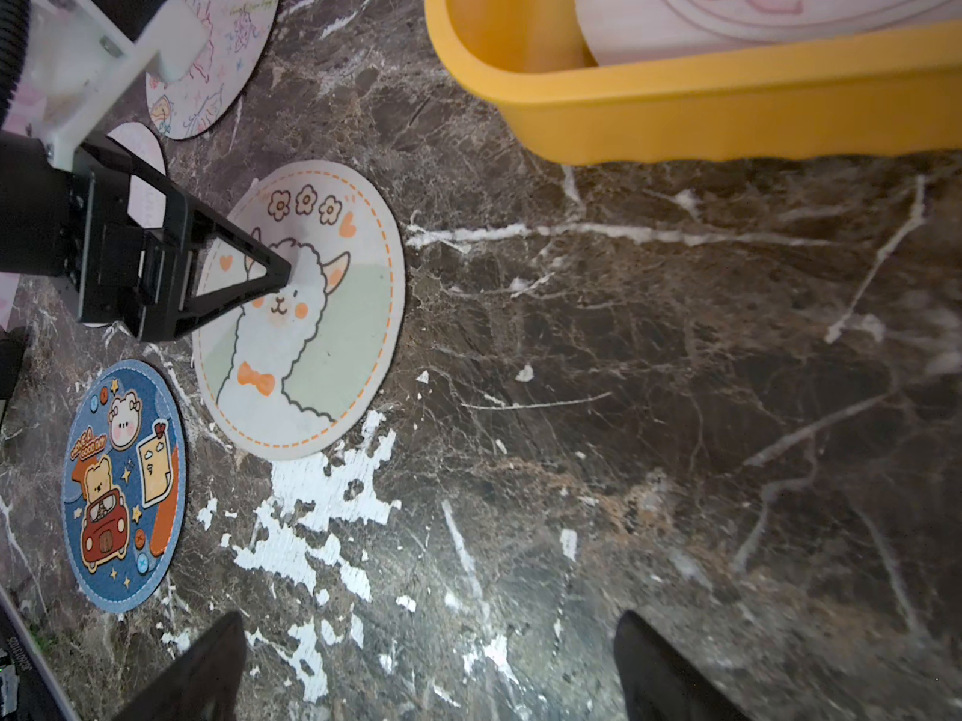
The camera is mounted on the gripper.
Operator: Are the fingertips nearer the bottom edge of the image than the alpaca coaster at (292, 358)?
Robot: yes
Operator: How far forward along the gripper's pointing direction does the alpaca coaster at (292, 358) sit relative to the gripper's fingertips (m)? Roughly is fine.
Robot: approx. 0.16 m
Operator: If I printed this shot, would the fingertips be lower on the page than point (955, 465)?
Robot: yes
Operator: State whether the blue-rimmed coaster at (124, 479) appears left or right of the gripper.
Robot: left
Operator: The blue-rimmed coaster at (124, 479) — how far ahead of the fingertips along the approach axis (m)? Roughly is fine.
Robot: approx. 0.18 m
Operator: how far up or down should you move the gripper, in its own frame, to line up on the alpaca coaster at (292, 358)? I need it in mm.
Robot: down by 22 mm
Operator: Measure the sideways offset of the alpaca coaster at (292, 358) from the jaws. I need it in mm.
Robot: left by 88 mm
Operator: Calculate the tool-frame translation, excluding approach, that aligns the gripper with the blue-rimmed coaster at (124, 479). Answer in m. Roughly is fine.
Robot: left by 0.24 m; down by 0.13 m
